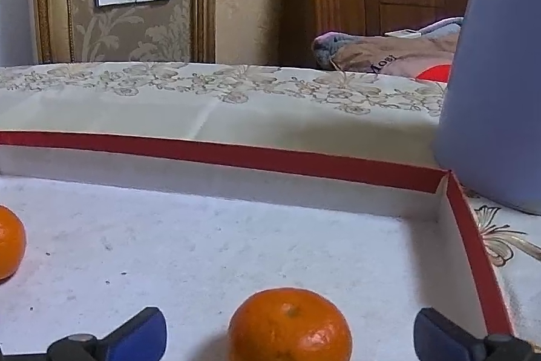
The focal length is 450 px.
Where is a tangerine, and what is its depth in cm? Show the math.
Location: (290, 340)
Opposite edges: (229, 345), (351, 345)
Span in the image = 351 - 229 = 122 px
True span ≈ 4.3 cm
Distance from the camera = focal length * true span / span in the image = 450 * 4.3 / 122 = 15.9 cm
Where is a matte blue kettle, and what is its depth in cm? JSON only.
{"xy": [539, 100], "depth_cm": 26.5}
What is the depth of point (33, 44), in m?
0.805
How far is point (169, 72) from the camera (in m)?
0.524
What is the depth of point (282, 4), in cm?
115.3
